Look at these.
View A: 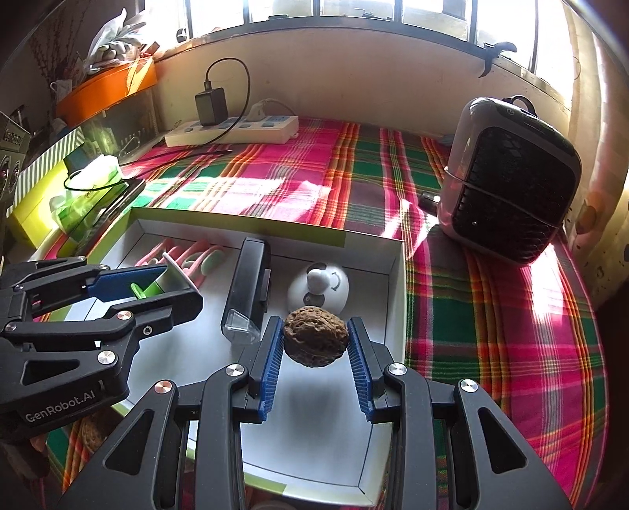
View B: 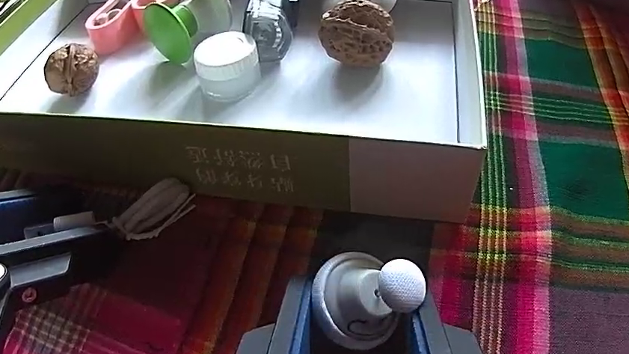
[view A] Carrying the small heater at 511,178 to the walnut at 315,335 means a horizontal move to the left in the frame.
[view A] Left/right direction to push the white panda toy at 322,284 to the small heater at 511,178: right.
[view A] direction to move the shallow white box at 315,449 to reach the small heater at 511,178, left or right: right
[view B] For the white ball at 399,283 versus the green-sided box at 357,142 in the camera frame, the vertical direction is down.
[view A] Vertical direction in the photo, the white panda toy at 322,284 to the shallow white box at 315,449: down.
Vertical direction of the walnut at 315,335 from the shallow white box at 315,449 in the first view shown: up
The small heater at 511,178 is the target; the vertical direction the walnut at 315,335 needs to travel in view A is up.
